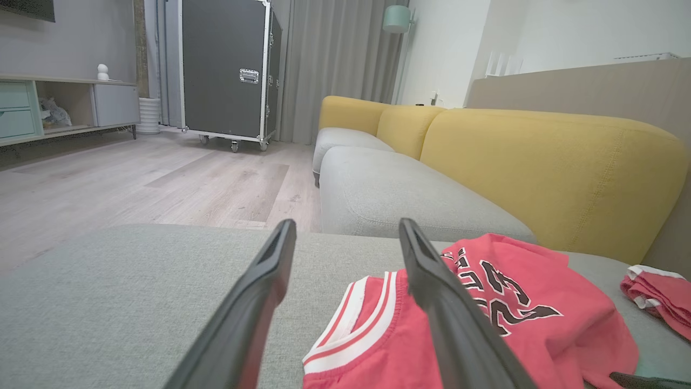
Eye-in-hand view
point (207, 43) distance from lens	2.1 metres.
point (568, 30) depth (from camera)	1.3 metres.
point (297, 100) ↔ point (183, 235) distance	3.3 metres.
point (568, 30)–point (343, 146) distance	1.4 metres.
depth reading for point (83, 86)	1.8 metres.
